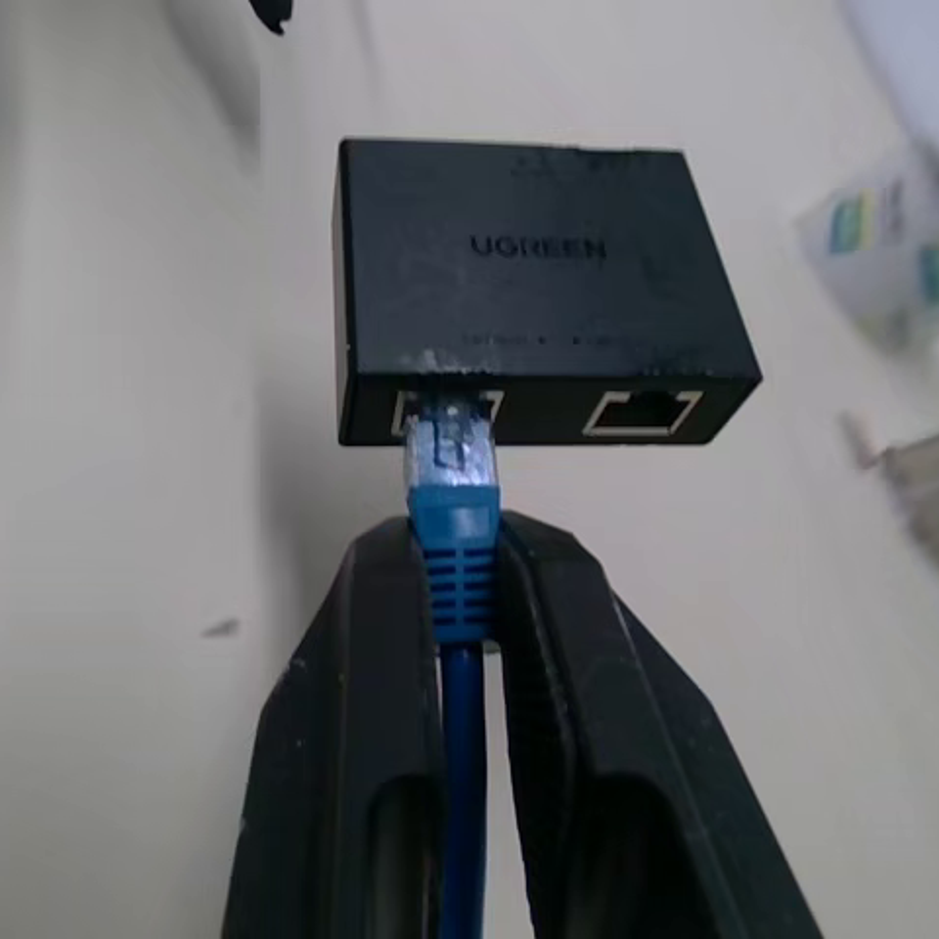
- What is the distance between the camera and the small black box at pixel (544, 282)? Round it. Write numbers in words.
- ten centimetres
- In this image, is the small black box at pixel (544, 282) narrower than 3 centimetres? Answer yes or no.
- no
